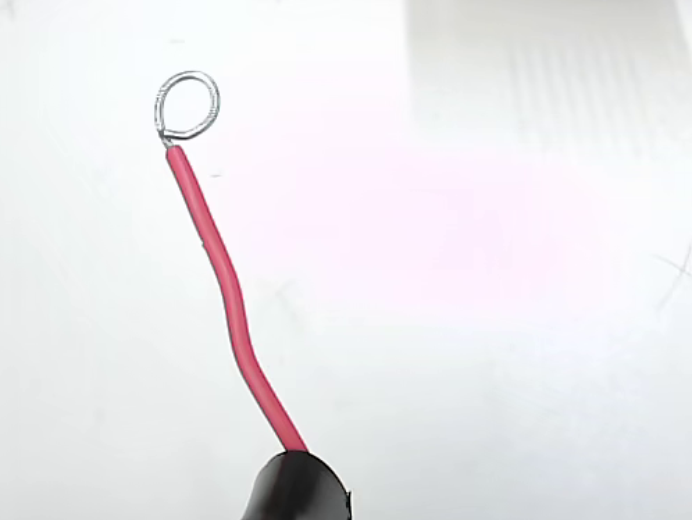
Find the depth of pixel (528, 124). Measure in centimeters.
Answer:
27.5 centimeters
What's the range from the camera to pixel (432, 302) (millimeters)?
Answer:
257 millimeters
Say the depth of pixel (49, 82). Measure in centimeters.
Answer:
30.5 centimeters
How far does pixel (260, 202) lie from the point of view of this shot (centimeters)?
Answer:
27.3 centimeters
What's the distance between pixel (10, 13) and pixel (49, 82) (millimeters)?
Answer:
43 millimeters
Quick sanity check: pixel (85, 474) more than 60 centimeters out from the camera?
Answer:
no
